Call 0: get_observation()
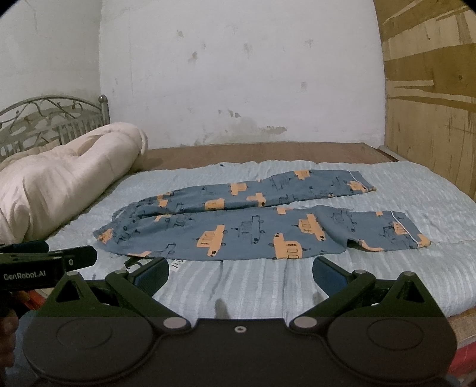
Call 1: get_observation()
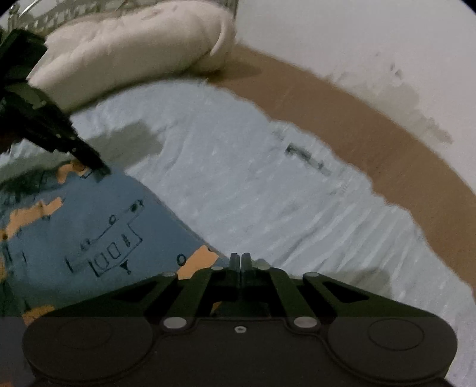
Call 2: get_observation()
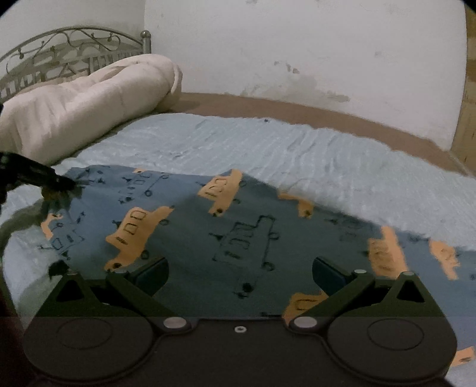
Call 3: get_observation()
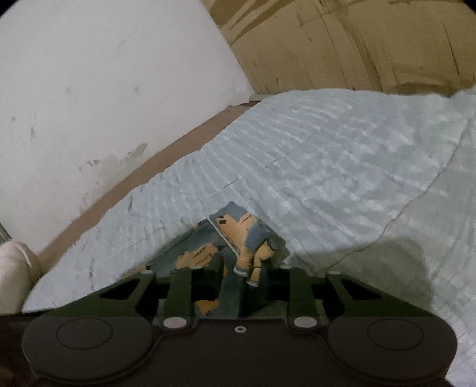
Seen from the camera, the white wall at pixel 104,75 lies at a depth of 98 cm.
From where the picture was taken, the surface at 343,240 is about 14 cm away.
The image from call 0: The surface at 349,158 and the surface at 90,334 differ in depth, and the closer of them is the surface at 90,334.
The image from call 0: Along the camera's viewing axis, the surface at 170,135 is 168 cm out.
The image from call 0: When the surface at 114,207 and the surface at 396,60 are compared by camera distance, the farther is the surface at 396,60.
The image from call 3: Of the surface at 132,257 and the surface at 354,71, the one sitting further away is the surface at 354,71.
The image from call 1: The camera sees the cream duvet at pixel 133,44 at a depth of 37 cm.
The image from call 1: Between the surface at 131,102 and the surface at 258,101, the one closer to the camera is the surface at 131,102.
